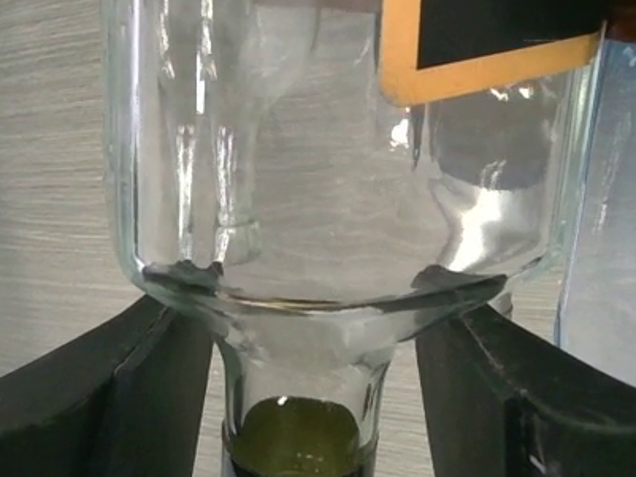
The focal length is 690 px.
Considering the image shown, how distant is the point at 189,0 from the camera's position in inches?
3.15

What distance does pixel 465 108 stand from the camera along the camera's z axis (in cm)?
8.7

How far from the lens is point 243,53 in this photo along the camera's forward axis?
3.19 inches

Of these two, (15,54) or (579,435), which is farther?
(15,54)

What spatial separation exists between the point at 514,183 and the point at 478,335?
0.074ft

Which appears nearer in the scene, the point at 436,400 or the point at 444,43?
the point at 444,43

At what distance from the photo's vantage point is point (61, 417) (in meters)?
0.068

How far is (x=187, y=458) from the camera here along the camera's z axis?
0.401ft

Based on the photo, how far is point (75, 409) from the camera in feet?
0.237

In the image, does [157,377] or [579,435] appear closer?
[579,435]

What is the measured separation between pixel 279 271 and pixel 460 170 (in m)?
0.028

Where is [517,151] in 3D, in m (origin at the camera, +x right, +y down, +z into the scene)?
(0.028, -0.012, 0.094)

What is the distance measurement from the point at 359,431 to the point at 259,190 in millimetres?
51

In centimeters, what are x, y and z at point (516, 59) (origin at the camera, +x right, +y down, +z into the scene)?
(2.5, -2.2, 8.4)

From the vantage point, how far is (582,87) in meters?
0.096

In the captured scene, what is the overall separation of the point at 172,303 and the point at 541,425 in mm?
56

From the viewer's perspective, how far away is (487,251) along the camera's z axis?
0.099m
